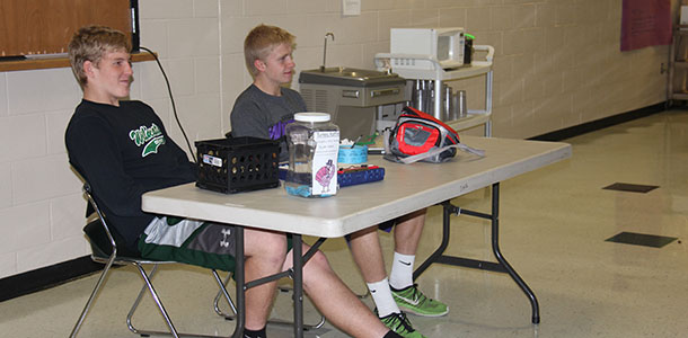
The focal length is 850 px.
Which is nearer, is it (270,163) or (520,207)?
(270,163)

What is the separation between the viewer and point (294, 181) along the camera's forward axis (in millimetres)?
2191

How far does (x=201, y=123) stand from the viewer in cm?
418

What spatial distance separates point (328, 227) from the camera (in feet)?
6.31

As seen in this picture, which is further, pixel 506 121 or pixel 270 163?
pixel 506 121

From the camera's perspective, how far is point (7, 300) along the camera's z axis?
11.3 feet

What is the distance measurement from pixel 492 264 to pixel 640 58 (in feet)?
21.4

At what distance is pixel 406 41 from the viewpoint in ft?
16.3

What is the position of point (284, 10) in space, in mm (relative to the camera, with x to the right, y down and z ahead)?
(-315, -843, 4516)

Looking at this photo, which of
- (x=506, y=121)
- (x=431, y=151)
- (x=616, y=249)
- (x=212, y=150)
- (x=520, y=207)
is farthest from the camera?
(x=506, y=121)

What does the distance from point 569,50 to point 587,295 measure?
4.54 metres

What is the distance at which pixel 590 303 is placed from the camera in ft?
11.1

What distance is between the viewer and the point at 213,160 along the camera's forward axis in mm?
2207

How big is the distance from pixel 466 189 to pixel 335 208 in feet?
1.81

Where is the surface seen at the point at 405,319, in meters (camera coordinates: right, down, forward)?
(0.21, 0.51, 2.89)

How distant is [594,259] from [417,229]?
3.78 ft

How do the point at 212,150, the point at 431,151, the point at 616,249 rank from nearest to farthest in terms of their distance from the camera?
the point at 212,150, the point at 431,151, the point at 616,249

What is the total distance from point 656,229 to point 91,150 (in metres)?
3.13

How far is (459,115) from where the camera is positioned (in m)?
5.08

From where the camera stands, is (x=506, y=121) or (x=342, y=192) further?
(x=506, y=121)

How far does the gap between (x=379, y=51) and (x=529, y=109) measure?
2.26m

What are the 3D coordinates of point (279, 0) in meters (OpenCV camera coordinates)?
(-0.34, -0.89, 4.46)

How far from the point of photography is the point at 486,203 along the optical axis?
16.7 feet
